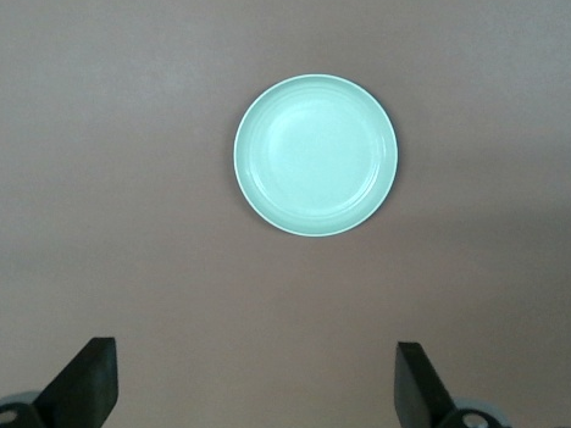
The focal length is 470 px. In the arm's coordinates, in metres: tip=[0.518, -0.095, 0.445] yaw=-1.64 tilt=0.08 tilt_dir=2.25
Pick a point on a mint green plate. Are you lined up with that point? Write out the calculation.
Mint green plate: at (314, 144)
Where the gripper would land: (298, 186)
Offset right in the image ≈ 0.021 m
Offset up in the image ≈ 0.054 m
Image right, in the arm's axes = (cos(yaw), sin(yaw)) = (cos(-1.64), sin(-1.64)) = (-0.069, -0.998)
Image up, in the arm's axes = (-sin(yaw), cos(yaw)) = (0.998, -0.069)
Move = offset right × image right + offset up × image up = 0.021 × (-0.069, -0.998) + 0.054 × (0.998, -0.069) = (0.052, -0.025) m
Target = tip + move = (0.518, -0.095) + (0.052, -0.025) = (0.570, -0.120) m
Length of the move = √(0.052² + (-0.025)²) = 0.058 m
Lined up (within 0.02 m)? 0.058 ≥ 0.02, so no
